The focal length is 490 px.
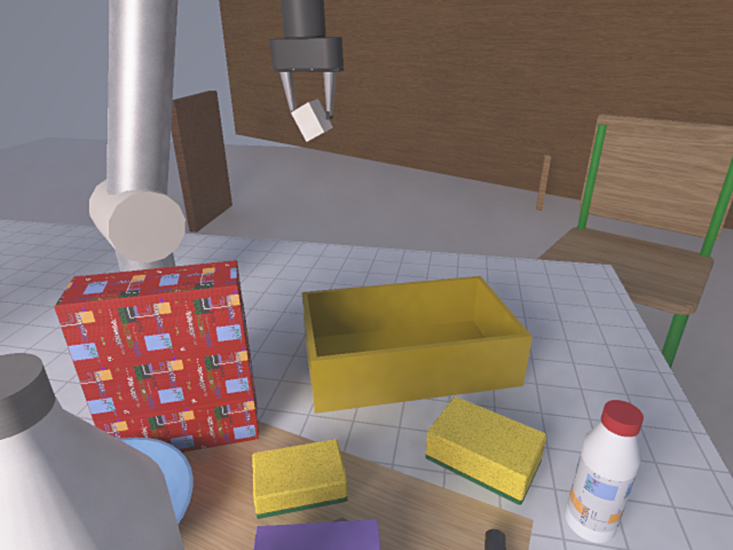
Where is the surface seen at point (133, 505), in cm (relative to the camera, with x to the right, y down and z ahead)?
(-9.6, 9.5, 20.1)

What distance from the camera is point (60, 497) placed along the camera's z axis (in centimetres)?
18.0

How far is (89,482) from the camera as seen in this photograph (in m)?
0.189

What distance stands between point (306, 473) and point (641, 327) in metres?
0.576

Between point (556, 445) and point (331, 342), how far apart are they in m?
0.331

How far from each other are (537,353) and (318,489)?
38.6cm

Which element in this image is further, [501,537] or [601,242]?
[601,242]

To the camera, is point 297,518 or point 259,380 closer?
point 297,518

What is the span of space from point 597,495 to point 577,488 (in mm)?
20

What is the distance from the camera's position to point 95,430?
207mm

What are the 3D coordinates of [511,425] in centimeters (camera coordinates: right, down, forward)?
(15.5, 16.1, 52.3)

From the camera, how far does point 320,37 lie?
78.9 centimetres

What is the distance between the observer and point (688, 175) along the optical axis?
1494 mm

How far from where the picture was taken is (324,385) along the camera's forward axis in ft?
1.903

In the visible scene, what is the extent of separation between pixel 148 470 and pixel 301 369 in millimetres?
454

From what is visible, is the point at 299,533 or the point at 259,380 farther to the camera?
the point at 259,380

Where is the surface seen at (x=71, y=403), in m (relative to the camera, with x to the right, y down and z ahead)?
(-0.370, 0.162, 0.614)

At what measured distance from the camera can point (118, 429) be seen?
50.9 centimetres

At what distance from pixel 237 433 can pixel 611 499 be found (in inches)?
14.86

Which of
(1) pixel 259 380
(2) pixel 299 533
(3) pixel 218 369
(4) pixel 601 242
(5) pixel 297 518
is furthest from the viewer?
(4) pixel 601 242

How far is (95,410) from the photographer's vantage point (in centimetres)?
49.3

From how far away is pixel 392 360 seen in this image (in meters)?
0.582

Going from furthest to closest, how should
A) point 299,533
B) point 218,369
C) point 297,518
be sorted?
point 218,369
point 297,518
point 299,533
